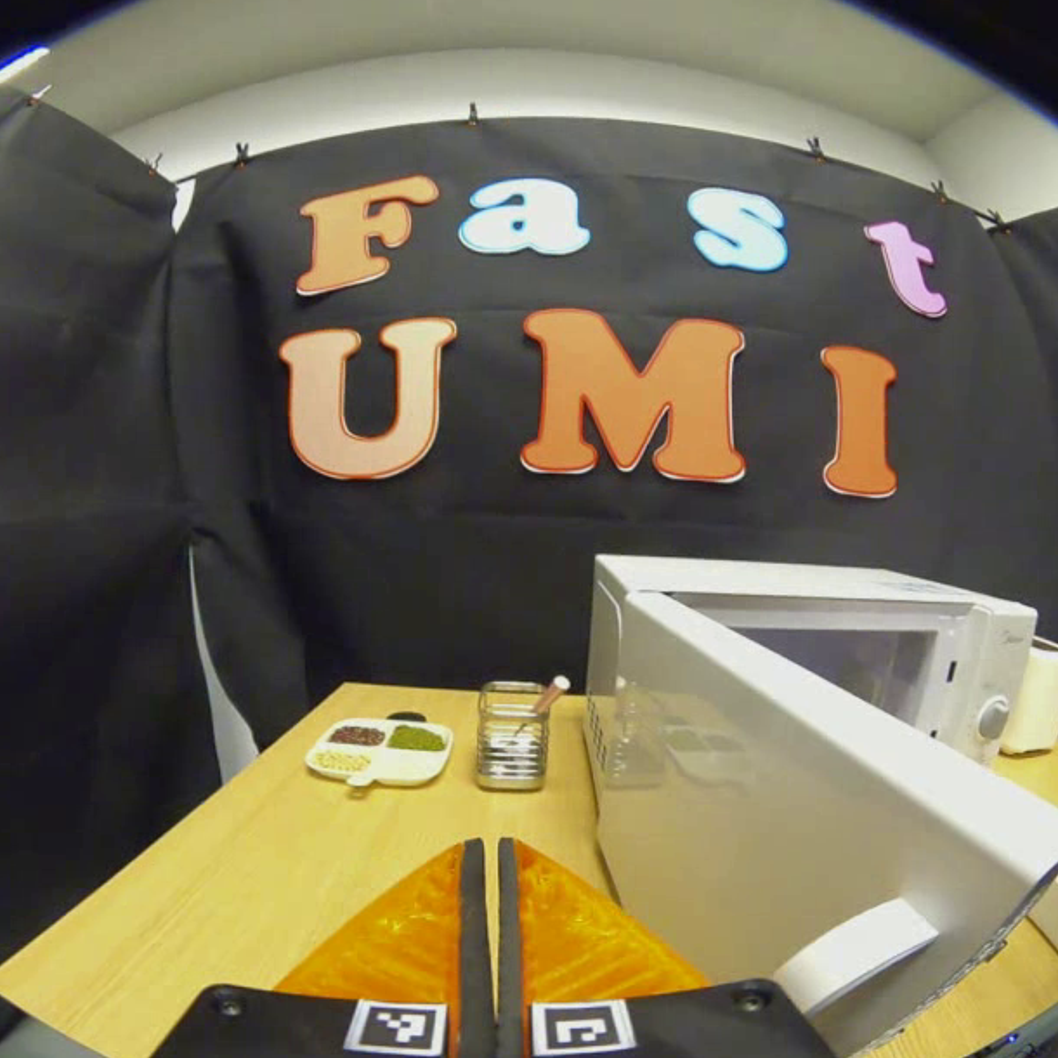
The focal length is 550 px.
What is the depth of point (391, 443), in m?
0.876
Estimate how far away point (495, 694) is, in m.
0.653
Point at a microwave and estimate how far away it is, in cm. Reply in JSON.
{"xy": [887, 672], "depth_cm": 45.3}
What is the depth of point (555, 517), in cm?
85.9
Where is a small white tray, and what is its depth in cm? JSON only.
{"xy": [363, 764], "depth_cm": 57.3}
